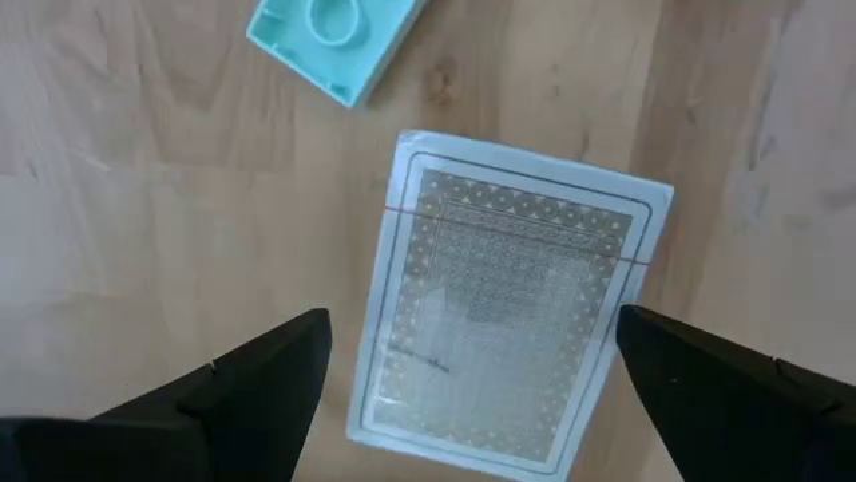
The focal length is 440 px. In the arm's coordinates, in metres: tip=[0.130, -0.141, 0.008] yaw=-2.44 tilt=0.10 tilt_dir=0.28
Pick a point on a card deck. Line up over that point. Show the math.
Card deck: at (508, 301)
Going straight down, the gripper lands at: (471, 307)
Error right in the image ≈ 0.011 m
Error up in the image ≈ 0.002 m
Image right, in the arm's axes = (cos(yaw), sin(yaw)) = (cos(-2.44), sin(-2.44)) = (-0.764, -0.645)
Image up, in the arm's axes = (-sin(yaw), cos(yaw)) = (0.645, -0.764)
Move = error right * image right + error up * image up = 0.011 * (-0.764, -0.645) + 0.002 * (0.645, -0.764) = (-0.007, -0.009) m
Goal = tip + move = (0.130, -0.141) + (-0.007, -0.009) = (0.123, -0.150) m
Distance to move = sqrt((-0.007)^2 + (-0.009)^2) = 0.011 m
Lined up to begin with (within 0.02 m)? 0.011 < 0.02, so yes
